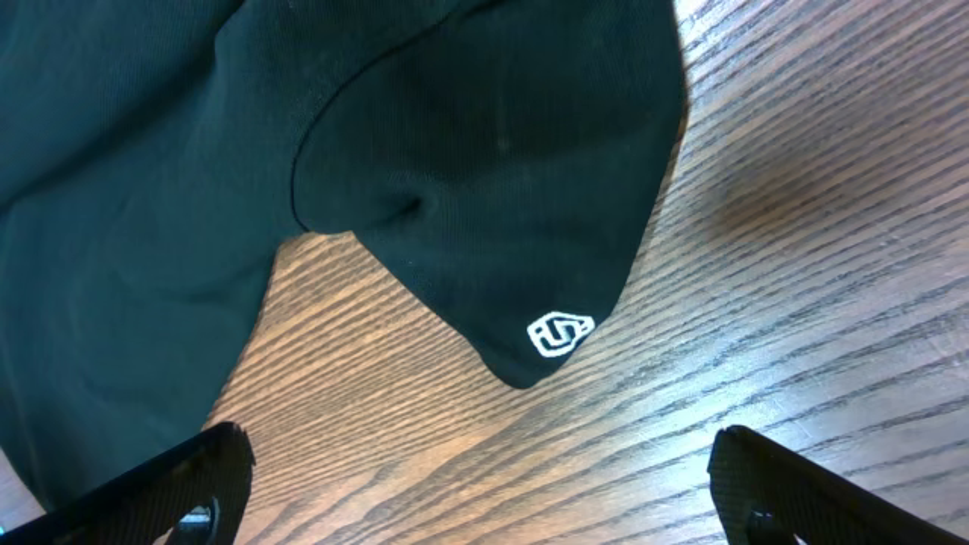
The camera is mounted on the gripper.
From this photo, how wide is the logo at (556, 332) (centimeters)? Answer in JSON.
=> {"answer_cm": 1.5}
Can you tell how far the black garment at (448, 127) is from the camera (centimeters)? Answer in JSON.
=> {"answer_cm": 13.4}
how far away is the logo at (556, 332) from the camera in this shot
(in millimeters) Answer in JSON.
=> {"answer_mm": 135}
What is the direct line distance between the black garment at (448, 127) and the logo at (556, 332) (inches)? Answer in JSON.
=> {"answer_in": 2.5}
